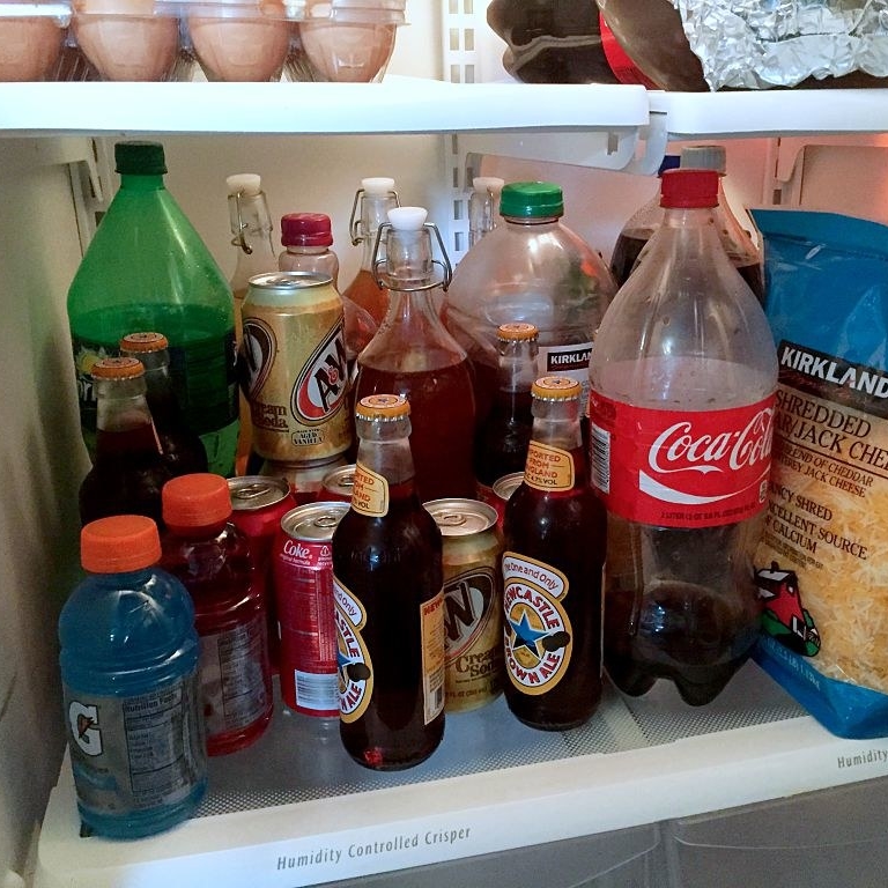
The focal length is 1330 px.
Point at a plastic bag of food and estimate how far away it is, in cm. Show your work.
Pixel: (871, 476)
Edges: (857, 220), (885, 735)
Apparent size = sqrt((885 - 857)^2 + (735 - 220)^2) = 516 px
True size ≈ 31.2 cm
Depth = focal length * true size / apparent size = 1330 * 31.2 / 516 = 80.4 cm
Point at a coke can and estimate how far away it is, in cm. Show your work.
Pixel: (309, 606)
Edges: (306, 504), (309, 712)
Apparent size = sqrt((309 - 306)^2 + (712 - 504)^2) = 208 px
True size ≈ 12.5 cm
Depth = focal length * true size / apparent size = 1330 * 12.5 / 208 = 79.9 cm
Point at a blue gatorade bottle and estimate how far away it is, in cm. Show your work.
Pixel: (132, 686)
Edges: (120, 515), (141, 835)
Apparent size = sqrt((141 - 120)^2 + (835 - 515)^2) = 321 px
True size ≈ 17.2 cm
Depth = focal length * true size / apparent size = 1330 * 17.2 / 321 = 71.3 cm
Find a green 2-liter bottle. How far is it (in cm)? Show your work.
Pixel: (157, 298)
Edges: (117, 145), (212, 470)
Apparent size = sqrt((212 - 117)^2 + (470 - 145)^2) = 339 px
True size ≈ 22.3 cm
Depth = focal length * true size / apparent size = 1330 * 22.3 / 339 = 87.5 cm
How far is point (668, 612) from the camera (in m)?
0.86
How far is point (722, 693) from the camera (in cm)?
86.0
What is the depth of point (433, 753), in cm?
79.2
